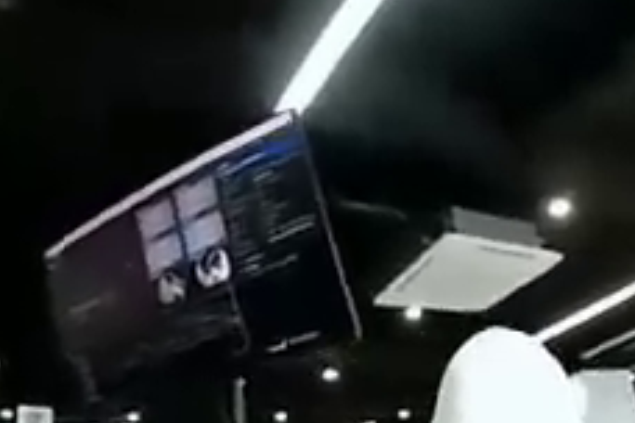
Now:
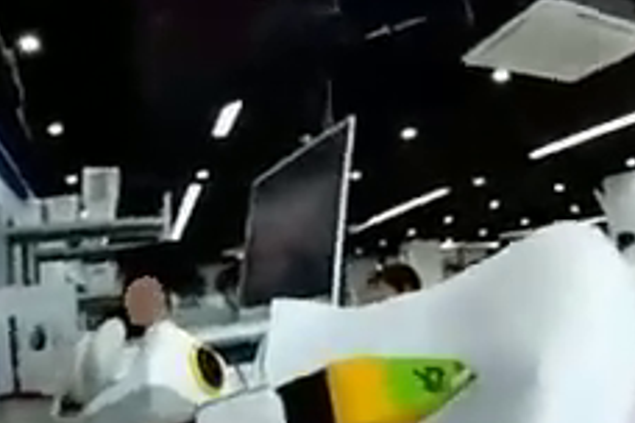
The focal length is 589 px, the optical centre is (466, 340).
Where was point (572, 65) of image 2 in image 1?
[480, 295]
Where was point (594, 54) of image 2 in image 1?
[501, 282]
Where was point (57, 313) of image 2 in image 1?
out of view
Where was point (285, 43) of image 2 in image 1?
[196, 351]
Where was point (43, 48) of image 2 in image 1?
out of view
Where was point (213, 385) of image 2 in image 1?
out of view
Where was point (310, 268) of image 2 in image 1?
out of view
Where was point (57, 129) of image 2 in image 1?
out of view
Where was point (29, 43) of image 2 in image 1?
out of view
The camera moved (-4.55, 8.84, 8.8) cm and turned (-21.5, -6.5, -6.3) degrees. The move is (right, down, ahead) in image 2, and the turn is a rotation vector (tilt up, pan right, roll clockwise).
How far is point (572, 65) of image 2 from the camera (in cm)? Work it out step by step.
Same point in image 1: (480, 295)
Lens distortion: too large to triangulate
Estimated depth ≈ 361.4 cm
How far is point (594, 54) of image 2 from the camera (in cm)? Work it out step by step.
Same point in image 1: (501, 282)
Lens distortion: too large to triangulate
Estimated depth ≈ 343.3 cm
